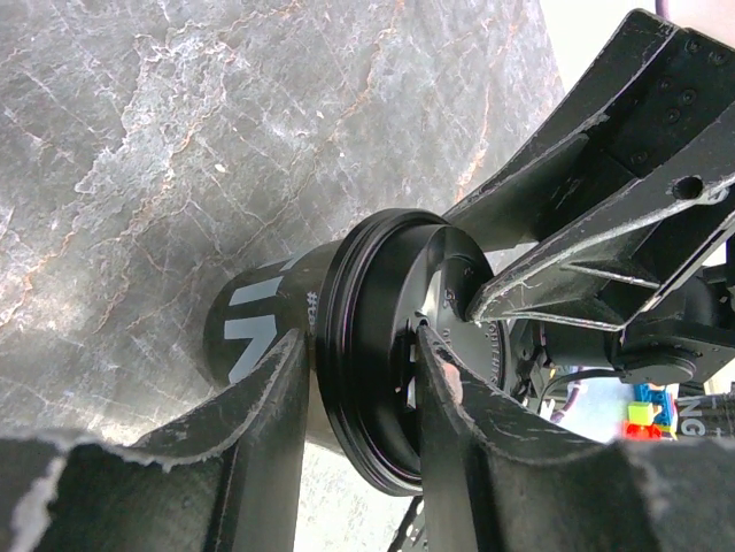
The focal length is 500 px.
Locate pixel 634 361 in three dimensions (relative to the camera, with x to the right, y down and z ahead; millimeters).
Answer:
(198, 64, 367)

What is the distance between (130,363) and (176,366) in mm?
18

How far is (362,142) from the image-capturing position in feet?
0.945

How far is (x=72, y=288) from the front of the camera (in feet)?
0.551

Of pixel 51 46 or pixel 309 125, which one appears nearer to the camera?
pixel 51 46

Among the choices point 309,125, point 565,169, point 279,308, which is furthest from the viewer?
point 309,125

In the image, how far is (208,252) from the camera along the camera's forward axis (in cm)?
20.8

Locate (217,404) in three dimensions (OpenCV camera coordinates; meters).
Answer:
(-0.027, 0.023, 0.090)

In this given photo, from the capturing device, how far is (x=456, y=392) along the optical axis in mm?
95

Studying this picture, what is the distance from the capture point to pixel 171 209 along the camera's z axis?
0.645 ft

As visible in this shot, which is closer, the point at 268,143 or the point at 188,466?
the point at 188,466

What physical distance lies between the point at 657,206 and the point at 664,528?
152 mm

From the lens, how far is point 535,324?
427 millimetres

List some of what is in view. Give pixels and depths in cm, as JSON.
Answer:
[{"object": "lid", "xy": [377, 288], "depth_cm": 13.5}]

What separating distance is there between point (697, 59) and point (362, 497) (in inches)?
9.84

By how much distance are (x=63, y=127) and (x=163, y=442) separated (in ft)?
0.472

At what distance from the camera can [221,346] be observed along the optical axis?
0.623 ft

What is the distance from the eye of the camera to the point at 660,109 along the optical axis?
180mm
